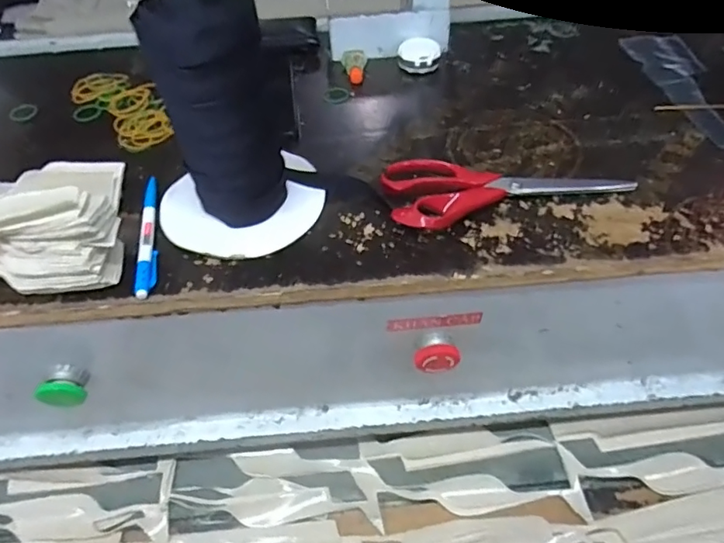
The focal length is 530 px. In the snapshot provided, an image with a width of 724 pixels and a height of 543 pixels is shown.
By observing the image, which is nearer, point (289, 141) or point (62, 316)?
point (62, 316)

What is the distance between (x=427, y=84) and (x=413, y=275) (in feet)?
0.942

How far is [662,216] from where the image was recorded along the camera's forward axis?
0.425 meters

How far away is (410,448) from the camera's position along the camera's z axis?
58.7 centimetres

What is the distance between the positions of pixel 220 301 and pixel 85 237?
0.335 feet

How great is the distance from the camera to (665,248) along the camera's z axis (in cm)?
39.9

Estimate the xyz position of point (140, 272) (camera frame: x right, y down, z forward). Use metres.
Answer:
(-0.167, 0.001, 0.402)

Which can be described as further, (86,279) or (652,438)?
(652,438)

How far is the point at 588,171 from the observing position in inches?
18.29

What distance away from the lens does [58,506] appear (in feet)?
1.871

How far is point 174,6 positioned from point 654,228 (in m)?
0.379

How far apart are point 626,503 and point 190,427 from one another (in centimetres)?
46.4

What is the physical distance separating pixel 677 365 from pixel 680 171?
21.3cm

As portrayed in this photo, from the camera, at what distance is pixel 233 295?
39.4cm

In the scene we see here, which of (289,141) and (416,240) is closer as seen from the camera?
(416,240)

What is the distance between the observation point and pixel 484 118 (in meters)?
0.525

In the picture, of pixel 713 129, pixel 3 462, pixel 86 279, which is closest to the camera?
pixel 86 279

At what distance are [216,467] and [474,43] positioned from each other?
579 mm

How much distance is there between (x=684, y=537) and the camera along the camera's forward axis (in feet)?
1.683

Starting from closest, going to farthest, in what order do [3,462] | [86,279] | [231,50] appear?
[231,50], [86,279], [3,462]

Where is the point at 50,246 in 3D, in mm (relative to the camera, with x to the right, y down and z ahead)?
(-222, -18, 382)

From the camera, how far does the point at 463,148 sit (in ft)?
1.618

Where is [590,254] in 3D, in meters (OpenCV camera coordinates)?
(0.174, -0.013, 0.401)
